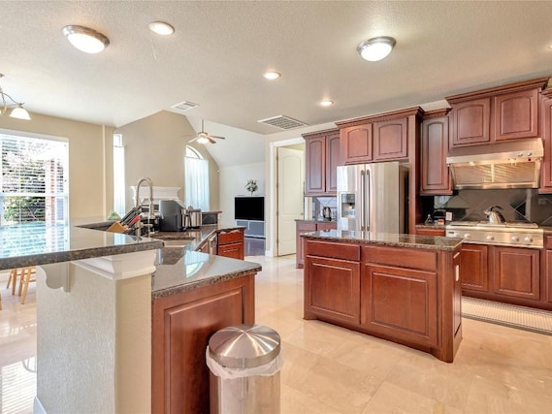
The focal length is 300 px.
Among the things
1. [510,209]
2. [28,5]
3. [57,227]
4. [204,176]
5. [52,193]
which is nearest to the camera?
[57,227]

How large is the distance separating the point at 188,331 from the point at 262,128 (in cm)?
485

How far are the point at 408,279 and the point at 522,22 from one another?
7.00 feet

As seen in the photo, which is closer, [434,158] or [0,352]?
[0,352]

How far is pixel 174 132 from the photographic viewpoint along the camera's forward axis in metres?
8.87

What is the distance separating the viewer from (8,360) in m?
2.23

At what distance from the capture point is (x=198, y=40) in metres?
2.47

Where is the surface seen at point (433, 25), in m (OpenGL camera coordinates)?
(1.21, 1.39, -2.30)

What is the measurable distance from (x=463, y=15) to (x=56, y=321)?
3.16m

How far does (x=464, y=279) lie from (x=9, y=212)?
6230mm

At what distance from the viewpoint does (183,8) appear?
6.78 feet

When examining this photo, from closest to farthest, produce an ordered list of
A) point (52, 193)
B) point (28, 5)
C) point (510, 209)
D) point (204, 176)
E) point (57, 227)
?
point (57, 227), point (28, 5), point (510, 209), point (52, 193), point (204, 176)

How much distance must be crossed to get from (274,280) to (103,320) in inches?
137

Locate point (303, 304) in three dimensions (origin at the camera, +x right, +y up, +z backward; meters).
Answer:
(0.30, -1.09, -3.32)

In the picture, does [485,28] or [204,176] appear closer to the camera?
[485,28]

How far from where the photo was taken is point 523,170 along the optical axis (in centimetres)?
340

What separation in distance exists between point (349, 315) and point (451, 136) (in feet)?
8.65

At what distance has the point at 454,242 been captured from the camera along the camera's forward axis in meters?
2.27

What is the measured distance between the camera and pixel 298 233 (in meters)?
5.23

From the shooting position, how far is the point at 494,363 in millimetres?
2145

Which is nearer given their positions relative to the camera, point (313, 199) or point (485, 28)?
point (485, 28)

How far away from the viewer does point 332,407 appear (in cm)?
170

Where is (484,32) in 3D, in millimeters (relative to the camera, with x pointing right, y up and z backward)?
(1669, 1396, -2392)
